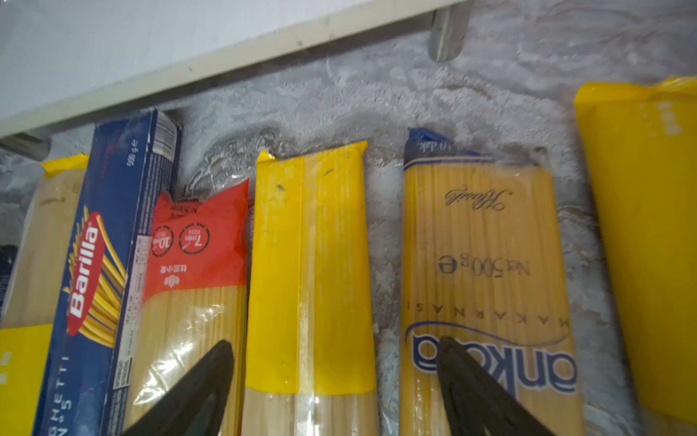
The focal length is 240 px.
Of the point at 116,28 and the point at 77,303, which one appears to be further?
the point at 116,28

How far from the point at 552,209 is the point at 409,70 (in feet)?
0.455

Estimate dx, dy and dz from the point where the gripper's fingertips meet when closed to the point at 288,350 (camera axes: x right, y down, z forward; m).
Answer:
(-0.024, 0.026, 0.052)

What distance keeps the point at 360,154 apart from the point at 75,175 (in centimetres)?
27.0

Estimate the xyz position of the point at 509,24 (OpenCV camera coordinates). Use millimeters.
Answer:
(138, -136, 187)

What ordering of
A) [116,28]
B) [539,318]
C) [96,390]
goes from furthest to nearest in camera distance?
1. [116,28]
2. [96,390]
3. [539,318]

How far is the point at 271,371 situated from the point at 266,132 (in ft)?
0.574

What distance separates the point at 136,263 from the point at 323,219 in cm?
14.8

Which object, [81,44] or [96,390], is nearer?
[96,390]

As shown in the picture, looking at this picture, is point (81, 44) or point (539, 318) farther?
point (81, 44)

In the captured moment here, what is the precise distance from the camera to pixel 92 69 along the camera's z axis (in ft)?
0.649

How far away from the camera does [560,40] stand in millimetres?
175

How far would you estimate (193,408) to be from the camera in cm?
6.5

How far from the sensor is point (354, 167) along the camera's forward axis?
170 mm

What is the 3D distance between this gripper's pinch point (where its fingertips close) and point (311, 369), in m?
0.058

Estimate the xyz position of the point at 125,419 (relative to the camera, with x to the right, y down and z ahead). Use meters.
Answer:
(-0.133, 0.125, 0.157)

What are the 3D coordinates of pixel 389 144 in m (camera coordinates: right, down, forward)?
(0.045, -0.050, 0.189)

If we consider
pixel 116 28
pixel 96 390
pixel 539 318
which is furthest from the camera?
pixel 116 28

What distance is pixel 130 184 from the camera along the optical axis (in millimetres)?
197

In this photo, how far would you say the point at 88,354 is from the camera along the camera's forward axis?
16.2cm

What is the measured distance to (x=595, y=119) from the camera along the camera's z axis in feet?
0.458

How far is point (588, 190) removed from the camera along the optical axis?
147mm

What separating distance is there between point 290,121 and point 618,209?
22.1 cm

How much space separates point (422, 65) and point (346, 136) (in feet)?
0.268

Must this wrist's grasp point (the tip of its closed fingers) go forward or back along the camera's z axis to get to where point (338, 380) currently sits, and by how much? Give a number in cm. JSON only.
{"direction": "forward", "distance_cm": 4.3}

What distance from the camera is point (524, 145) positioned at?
0.536ft

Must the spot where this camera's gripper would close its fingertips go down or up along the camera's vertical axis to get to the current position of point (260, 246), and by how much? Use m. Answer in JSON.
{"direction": "up", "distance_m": 0.028}
